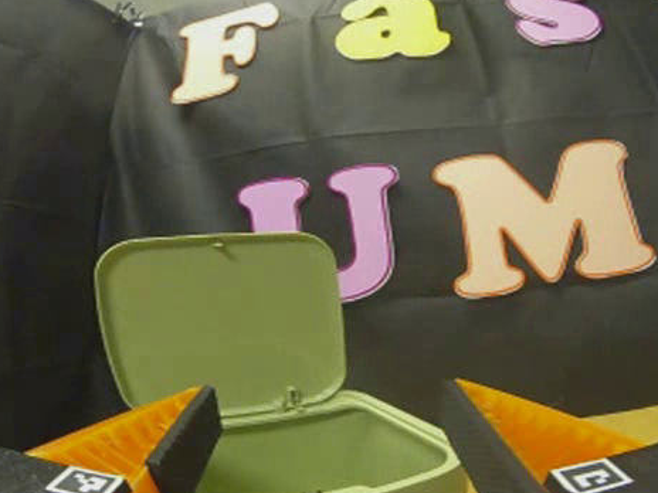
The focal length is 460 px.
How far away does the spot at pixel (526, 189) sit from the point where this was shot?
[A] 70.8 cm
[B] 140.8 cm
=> [A]
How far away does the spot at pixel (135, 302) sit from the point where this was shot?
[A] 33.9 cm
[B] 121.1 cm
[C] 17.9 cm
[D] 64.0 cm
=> [A]
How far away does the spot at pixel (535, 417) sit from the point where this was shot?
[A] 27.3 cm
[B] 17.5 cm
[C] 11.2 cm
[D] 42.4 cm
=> [C]
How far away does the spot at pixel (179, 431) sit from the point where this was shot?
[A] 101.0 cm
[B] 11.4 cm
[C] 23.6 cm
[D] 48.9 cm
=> [B]
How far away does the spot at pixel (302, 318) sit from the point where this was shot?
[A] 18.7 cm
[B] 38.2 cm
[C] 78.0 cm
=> [B]
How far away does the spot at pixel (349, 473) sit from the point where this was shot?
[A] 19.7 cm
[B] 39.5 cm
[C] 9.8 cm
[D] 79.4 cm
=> [B]
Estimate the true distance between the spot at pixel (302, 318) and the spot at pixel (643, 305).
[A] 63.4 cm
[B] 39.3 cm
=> [A]
